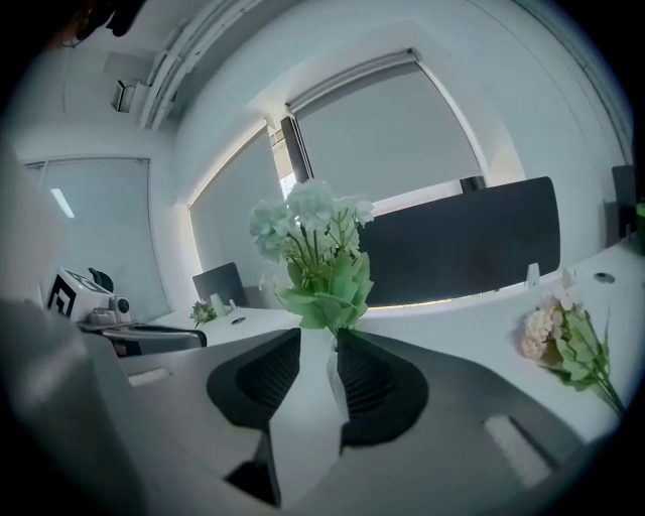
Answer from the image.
| depth order the spot at 415,194 vs the spot at 194,228 - farther | the spot at 194,228 |
| nearest to cam (the spot at 438,149|the spot at 442,200) | the spot at 442,200 |
| d(the spot at 241,328, the spot at 204,161) | 1096 millimetres |
| depth reading for the spot at 416,236 | 303 millimetres |
| the spot at 241,328 distance from viewpoint | 514 millimetres |
